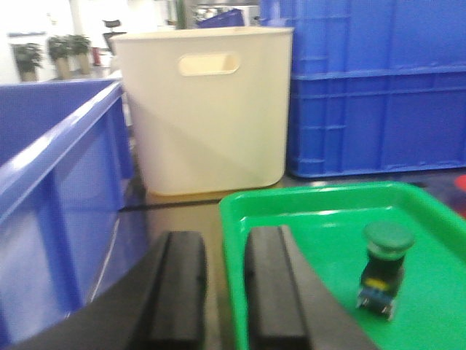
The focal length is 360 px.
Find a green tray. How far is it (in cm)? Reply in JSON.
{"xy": [328, 218], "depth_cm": 45.7}
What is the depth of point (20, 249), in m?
0.21
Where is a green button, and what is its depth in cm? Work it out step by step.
Position in the image: (389, 238)
Endpoints: (389, 221), (389, 259)
Apparent span = 259 - 221 = 38 px
True span ≈ 3.2 cm
Distance from the camera = focal length × true span / apparent span = 360 × 3.2 / 38 = 30.3 cm
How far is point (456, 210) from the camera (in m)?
0.47
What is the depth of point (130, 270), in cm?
8.7
